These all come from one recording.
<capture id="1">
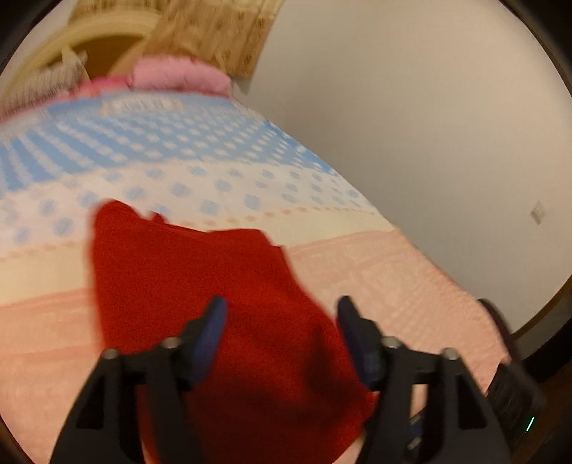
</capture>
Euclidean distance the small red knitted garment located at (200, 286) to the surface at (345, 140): 144.1 cm
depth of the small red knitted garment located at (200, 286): 17.6 cm
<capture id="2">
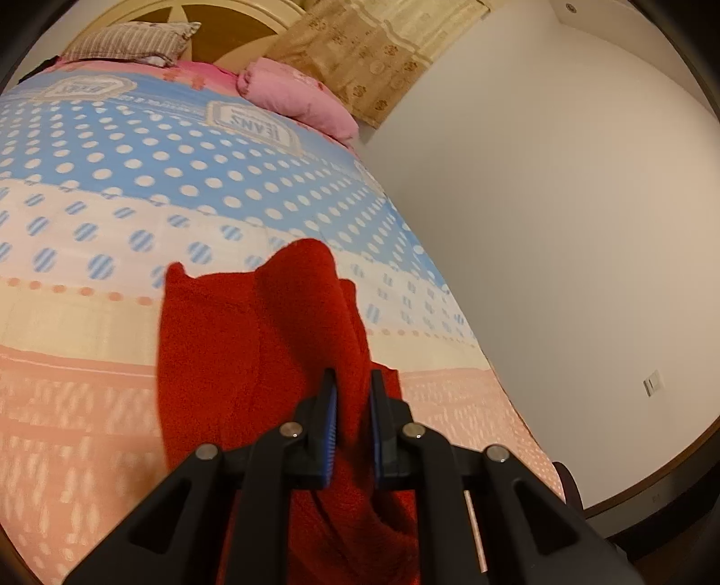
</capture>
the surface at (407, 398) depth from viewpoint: 34.5 cm
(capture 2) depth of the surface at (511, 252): 117.4 cm
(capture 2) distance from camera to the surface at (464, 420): 38.8 cm
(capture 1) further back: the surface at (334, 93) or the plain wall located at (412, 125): The surface at (334, 93)
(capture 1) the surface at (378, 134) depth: 111.6 cm
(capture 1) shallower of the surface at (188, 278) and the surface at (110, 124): The surface at (188, 278)
